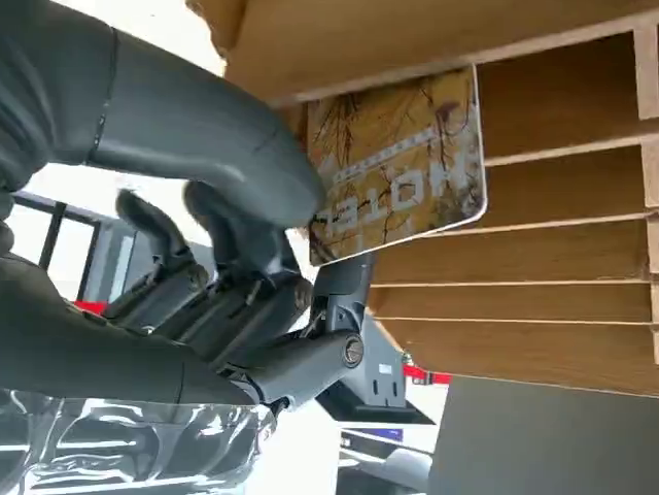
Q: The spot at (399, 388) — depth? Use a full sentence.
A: The spot at (399, 388) appears at a camera distance of 62.4 inches.
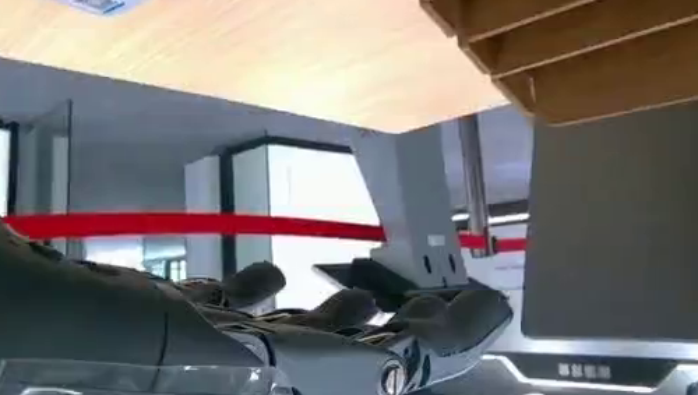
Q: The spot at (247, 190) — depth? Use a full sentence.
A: The spot at (247, 190) appears at a camera distance of 155.9 inches.
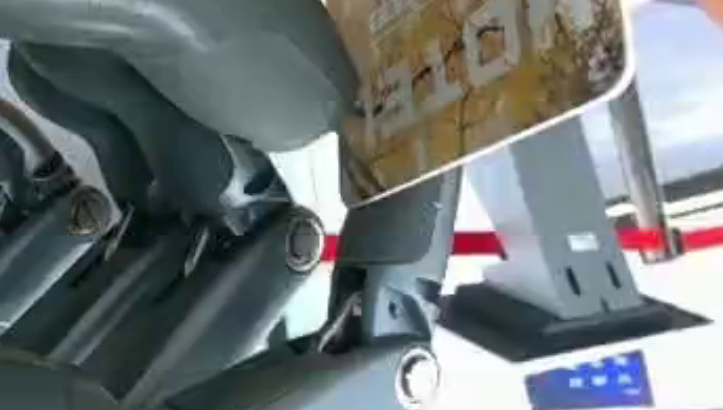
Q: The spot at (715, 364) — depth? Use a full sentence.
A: The spot at (715, 364) appears at a camera distance of 334.4 inches.
